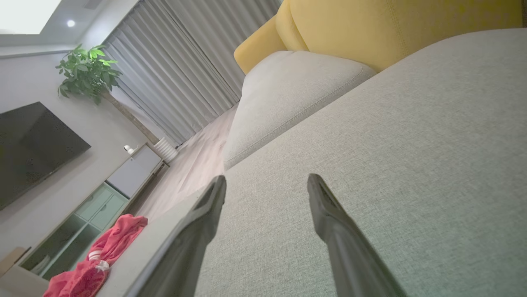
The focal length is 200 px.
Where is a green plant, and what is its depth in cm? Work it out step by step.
Location: (87, 74)
Edges: (63, 95), (106, 59)
Apparent size = sqrt((106 - 63)^2 + (95 - 59)^2) = 56 px
True size ≈ 74.7 cm
Distance from the camera = focal length * true size / apparent size = 200 * 74.7 / 56 = 266.8 cm
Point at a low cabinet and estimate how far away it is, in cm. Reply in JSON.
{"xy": [82, 215], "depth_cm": 181.8}
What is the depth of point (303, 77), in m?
0.721
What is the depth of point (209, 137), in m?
2.919
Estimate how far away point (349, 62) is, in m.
0.628
